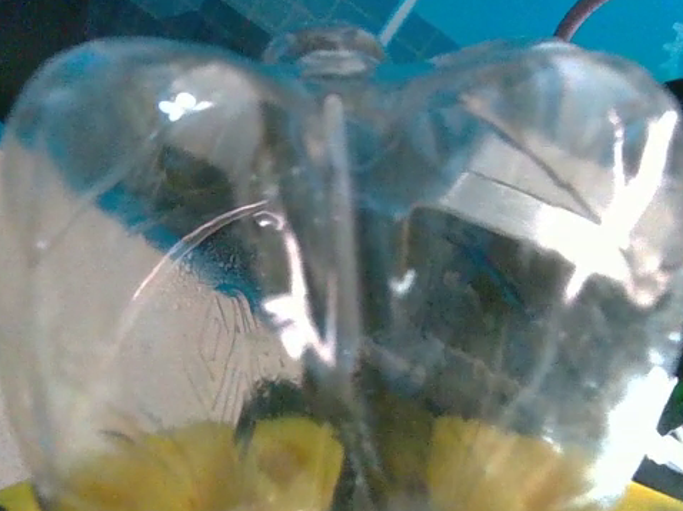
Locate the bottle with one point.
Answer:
(346, 276)

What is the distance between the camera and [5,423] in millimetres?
437

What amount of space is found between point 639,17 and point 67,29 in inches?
25.24

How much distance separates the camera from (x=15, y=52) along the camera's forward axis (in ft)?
2.212

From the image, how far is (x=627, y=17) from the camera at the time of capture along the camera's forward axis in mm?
569

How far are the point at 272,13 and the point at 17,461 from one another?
0.506 m

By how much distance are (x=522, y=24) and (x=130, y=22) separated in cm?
44.4

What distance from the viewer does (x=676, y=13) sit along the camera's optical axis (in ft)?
1.844

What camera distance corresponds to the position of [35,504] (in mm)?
62

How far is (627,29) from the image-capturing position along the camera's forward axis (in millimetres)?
575

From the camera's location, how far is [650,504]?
66 millimetres

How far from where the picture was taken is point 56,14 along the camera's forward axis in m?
0.646

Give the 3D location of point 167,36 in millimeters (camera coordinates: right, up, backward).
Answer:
(-205, 259, -642)

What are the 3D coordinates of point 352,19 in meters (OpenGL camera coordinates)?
(0.012, 0.261, -0.608)
